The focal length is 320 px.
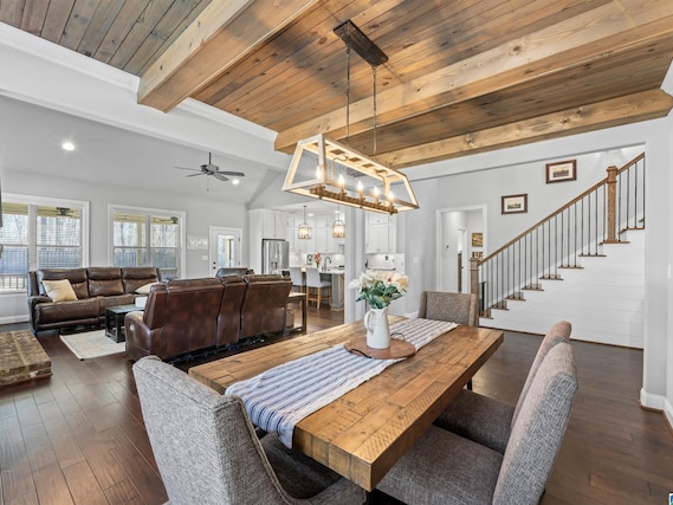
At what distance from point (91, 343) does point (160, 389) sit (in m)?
4.50

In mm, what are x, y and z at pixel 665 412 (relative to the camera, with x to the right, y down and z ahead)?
(2589, 1262, 2685)

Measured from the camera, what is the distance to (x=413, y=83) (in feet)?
8.18

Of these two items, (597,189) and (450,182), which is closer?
(597,189)

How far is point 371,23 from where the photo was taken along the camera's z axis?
5.99 feet

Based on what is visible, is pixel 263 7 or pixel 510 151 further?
pixel 510 151

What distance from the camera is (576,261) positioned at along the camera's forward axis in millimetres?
5667

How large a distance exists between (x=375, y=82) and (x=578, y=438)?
294 cm

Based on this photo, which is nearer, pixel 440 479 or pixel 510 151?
pixel 440 479

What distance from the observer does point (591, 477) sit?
193 cm

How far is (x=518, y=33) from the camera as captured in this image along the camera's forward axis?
1.99 metres

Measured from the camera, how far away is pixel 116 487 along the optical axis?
1.69 meters

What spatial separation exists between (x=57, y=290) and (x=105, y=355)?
2119 millimetres

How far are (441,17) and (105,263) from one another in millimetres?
7394

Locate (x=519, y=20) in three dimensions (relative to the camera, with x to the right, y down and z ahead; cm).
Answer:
(103, -131, 187)

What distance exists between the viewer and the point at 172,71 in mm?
1974

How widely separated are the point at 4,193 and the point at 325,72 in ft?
21.3

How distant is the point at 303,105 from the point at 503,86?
5.17 ft

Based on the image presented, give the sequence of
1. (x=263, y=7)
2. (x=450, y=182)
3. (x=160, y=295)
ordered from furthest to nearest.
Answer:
(x=450, y=182), (x=160, y=295), (x=263, y=7)

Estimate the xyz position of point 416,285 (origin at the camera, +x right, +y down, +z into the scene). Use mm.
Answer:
(1474, 615, 6057)

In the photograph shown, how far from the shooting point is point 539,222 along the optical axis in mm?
5788

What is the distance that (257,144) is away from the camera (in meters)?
3.36

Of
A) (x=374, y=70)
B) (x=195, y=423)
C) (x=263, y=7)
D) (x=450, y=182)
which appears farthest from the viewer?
(x=450, y=182)
